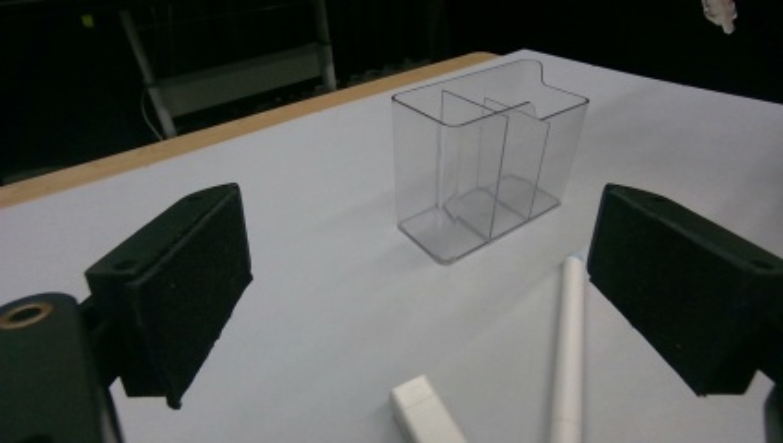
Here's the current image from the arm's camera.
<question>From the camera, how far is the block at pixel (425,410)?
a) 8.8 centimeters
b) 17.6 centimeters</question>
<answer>b) 17.6 centimeters</answer>
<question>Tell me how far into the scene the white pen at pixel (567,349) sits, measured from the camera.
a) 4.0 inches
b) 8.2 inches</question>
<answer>b) 8.2 inches</answer>
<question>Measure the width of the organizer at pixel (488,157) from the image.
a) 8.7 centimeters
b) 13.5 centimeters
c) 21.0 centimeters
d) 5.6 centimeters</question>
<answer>b) 13.5 centimeters</answer>
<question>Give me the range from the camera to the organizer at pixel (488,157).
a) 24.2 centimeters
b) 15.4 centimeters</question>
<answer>a) 24.2 centimeters</answer>
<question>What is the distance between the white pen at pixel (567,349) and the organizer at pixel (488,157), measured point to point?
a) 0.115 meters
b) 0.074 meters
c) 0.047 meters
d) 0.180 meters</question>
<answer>a) 0.115 meters</answer>
